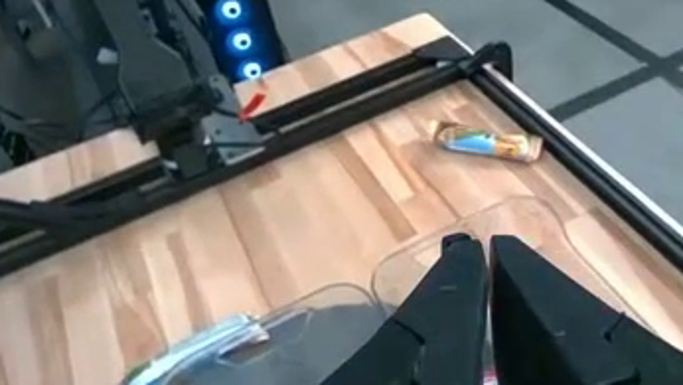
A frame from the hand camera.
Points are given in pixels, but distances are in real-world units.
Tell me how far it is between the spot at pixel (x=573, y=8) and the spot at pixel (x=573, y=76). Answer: My estimate is 0.46 meters.
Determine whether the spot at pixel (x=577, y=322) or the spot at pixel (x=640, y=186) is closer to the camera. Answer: The nearer one is the spot at pixel (x=577, y=322).
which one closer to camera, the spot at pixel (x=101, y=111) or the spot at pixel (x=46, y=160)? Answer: The spot at pixel (x=46, y=160) is closest.
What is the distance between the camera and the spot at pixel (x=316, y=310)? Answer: Maybe 0.63 meters.
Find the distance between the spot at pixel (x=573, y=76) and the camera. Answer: Depth: 2.13 meters.
